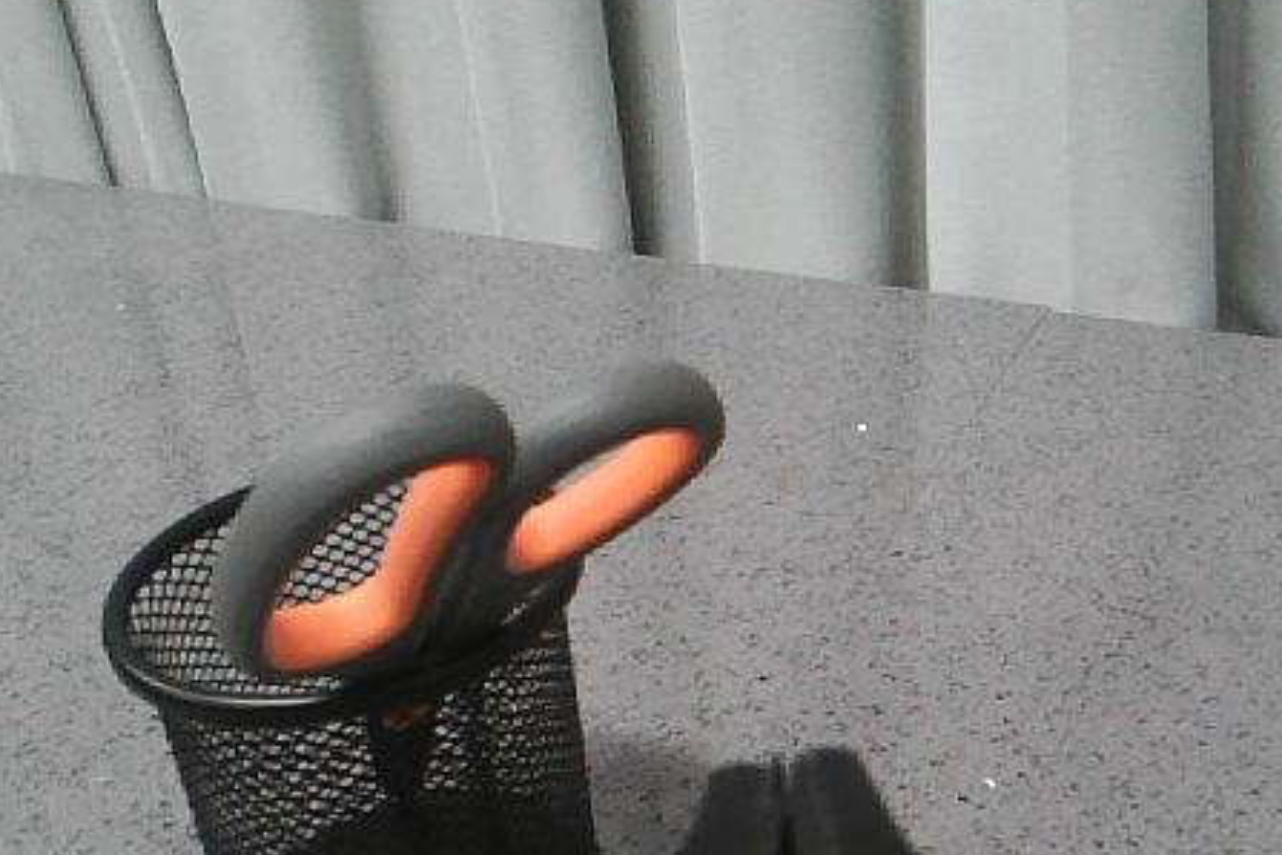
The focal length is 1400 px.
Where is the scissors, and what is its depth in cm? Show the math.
Location: (488, 523)
Opposite edges: (228, 648), (657, 361)
Apparent span = √((657 - 228)² + (648 - 361)²) = 516 px
True span ≈ 8.0 cm
Distance from the camera = focal length × true span / apparent span = 1400 × 8.0 / 516 = 21.7 cm
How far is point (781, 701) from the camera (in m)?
0.388
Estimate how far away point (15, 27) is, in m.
0.795
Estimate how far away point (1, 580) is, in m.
0.454
